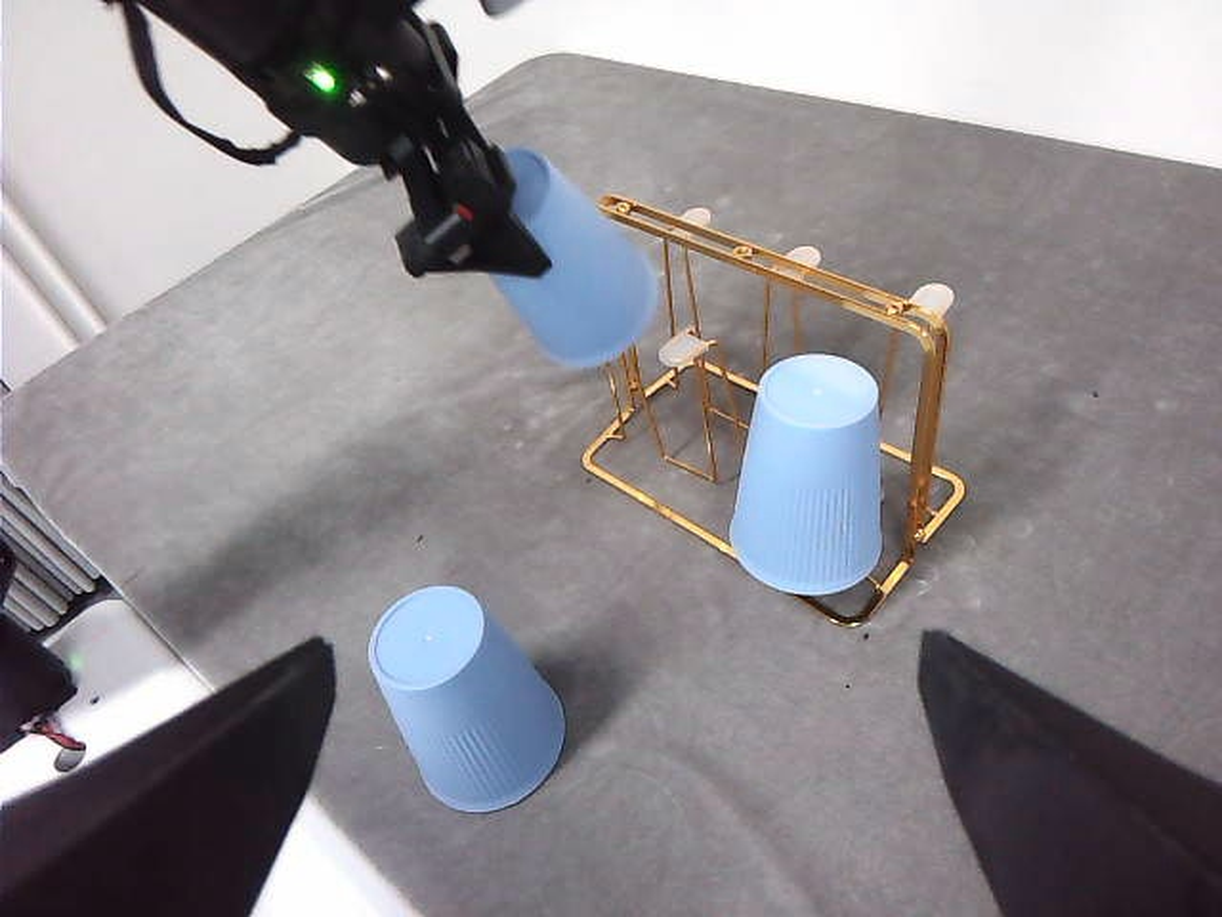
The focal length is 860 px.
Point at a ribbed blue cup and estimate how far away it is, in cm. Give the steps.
Position in the image: (478, 715)
Edge pixels: (399, 730), (530, 664)
Size in pixels = √((530 − 399)² + (730 − 664)²) = 147 px
Physical size ≈ 7.0 cm
Depth = focal length × physical size / size in pixels = 860 × 7.0 / 147 = 41.0 cm
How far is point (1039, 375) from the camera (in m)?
0.585
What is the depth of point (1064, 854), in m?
0.089
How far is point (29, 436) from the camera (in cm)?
75.7
